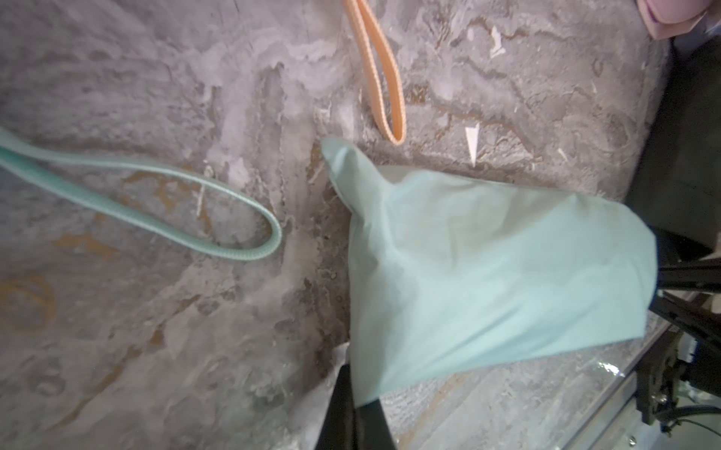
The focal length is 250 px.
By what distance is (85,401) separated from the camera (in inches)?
2.75

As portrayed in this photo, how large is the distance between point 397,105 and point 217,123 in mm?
64

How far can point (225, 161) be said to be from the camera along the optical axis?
0.080 metres

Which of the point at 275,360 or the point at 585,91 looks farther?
the point at 585,91

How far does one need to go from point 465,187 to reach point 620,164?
0.182 meters

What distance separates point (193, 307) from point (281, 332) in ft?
0.098

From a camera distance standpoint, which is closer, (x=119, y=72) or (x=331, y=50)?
(x=119, y=72)

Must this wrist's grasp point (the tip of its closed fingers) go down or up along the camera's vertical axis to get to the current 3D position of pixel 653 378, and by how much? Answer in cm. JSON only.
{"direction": "down", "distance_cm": 8.9}

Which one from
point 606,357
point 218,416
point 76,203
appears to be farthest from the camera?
point 606,357

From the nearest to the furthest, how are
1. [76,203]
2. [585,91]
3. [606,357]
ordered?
[76,203] < [585,91] < [606,357]

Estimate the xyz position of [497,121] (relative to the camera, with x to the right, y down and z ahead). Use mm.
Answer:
(76, -54, 133)

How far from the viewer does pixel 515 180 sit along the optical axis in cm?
14.3

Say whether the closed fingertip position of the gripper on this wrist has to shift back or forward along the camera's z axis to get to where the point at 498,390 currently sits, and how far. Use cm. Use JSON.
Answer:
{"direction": "forward", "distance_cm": 5.9}

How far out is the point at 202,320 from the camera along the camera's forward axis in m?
0.081

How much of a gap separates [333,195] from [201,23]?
0.062 m

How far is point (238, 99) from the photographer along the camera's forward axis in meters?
0.080

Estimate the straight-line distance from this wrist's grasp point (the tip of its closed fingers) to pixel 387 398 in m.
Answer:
0.034

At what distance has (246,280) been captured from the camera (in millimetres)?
85

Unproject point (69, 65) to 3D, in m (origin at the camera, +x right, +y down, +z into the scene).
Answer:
(-0.071, -0.039, 0.063)

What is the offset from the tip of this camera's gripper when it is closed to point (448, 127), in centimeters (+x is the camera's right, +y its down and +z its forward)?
(4.4, -9.6, 2.3)

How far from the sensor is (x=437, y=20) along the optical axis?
4.35 inches

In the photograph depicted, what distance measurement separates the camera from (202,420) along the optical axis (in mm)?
83

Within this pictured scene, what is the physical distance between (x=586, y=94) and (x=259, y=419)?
25.3 cm

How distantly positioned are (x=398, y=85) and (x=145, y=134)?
8.3 centimetres

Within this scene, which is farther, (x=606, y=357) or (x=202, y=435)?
(x=606, y=357)

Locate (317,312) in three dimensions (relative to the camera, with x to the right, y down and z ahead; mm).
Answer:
(-14, 30, 97)

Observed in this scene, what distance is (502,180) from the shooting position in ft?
0.453
